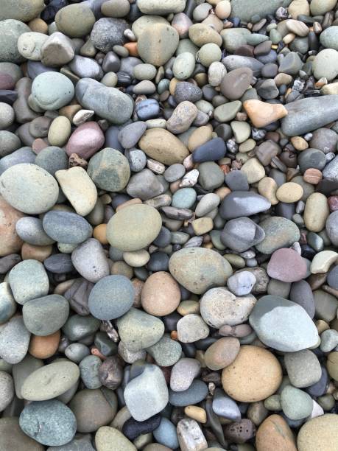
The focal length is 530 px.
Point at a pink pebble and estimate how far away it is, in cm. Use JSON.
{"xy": [286, 266], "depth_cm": 62.0}
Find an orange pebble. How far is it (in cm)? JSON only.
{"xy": [44, 345], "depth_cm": 60.6}
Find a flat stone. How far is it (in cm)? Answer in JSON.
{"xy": [283, 324], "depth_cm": 59.3}
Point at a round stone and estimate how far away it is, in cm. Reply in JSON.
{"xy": [199, 269], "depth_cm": 62.2}
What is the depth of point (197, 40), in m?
0.722
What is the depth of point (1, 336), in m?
0.595
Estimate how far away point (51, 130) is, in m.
0.675
